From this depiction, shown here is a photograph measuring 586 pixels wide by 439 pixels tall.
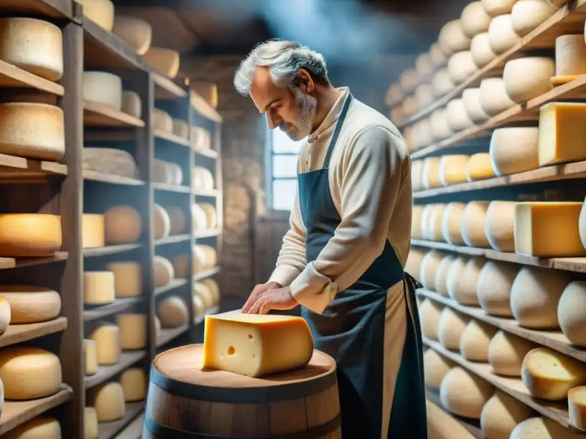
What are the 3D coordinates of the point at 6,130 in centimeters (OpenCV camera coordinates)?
(-108, -34, 265)

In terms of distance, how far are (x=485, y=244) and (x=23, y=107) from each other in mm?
2345

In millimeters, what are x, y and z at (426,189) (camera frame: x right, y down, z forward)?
(931, -210, 4802)

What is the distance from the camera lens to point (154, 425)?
5.21 feet

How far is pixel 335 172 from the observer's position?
1989 mm

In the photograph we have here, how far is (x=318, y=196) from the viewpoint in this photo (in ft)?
6.77

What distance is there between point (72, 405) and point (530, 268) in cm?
211

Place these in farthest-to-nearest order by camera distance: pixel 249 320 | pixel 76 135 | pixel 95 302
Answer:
pixel 95 302, pixel 76 135, pixel 249 320

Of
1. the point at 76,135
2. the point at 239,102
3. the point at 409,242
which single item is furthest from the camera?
the point at 239,102

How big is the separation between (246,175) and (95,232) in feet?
10.2

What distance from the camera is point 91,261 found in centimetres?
424

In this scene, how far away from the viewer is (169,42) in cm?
627

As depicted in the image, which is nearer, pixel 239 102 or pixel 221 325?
pixel 221 325

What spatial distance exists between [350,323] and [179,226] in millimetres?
3427

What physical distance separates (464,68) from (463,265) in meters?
1.14

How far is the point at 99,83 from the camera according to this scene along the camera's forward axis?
12.3 feet

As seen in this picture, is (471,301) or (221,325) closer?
(221,325)

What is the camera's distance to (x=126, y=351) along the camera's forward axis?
14.0 ft

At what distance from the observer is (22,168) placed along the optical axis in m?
2.65

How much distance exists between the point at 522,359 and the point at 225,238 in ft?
12.6

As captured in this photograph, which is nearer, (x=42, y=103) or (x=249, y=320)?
(x=249, y=320)

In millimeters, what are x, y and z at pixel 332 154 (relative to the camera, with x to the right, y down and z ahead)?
(115, -192, 2026)

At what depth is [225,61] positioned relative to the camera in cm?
671
